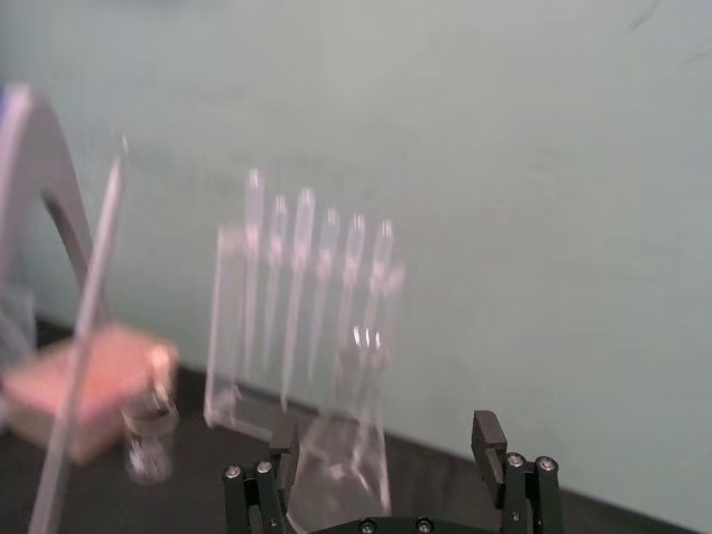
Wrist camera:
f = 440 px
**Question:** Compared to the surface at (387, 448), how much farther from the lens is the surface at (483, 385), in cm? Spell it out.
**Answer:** Twenty-five centimetres

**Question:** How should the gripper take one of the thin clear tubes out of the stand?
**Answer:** Grip it lightly near the top and lift it straight up so it doesn't knock the others.

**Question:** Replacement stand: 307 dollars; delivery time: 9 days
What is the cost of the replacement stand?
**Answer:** The replacement stand costs 307 dollars.

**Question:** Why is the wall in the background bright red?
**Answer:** It isn't red; it's a pale grey-green.

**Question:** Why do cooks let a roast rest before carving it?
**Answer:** Resting helps the meat hold on to its juices when it is cut.

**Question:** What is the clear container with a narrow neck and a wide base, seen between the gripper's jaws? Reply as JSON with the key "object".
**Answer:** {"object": "conical flask"}

